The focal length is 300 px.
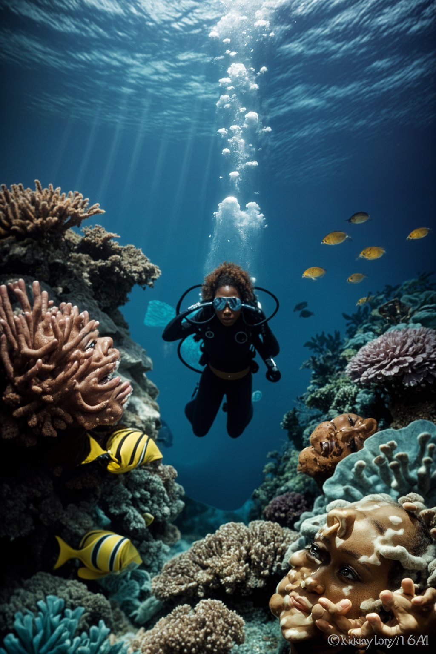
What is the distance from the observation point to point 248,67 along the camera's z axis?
1612cm

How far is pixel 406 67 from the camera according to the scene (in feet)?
52.5

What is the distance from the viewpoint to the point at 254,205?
37750mm

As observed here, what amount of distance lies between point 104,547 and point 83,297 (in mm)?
2948

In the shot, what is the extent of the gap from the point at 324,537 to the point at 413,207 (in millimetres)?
42985

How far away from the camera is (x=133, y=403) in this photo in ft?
14.1

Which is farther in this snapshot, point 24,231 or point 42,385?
point 24,231

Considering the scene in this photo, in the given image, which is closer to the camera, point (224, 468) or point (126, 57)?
point (126, 57)

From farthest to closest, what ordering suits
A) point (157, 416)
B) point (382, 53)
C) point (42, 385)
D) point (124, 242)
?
1. point (124, 242)
2. point (382, 53)
3. point (157, 416)
4. point (42, 385)

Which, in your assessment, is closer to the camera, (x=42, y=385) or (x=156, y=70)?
(x=42, y=385)

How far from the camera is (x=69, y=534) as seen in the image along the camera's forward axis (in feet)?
10.3

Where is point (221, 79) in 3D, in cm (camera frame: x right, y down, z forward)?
(21, -1436, 1745)

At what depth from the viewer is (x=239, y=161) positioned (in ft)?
96.1

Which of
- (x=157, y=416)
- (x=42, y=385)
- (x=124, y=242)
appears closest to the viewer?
(x=42, y=385)

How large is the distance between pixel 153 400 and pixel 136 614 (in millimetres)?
2653

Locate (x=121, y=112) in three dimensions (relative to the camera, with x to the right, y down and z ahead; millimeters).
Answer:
(-6978, -15612, 21828)

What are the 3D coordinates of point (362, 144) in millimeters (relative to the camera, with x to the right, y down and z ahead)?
(11288, -14214, 23453)

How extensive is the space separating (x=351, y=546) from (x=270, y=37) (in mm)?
19215

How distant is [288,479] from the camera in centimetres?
675

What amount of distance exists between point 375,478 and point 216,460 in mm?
34516

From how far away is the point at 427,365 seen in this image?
334cm

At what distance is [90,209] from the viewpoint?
4.29 metres

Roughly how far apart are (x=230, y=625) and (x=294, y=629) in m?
1.57
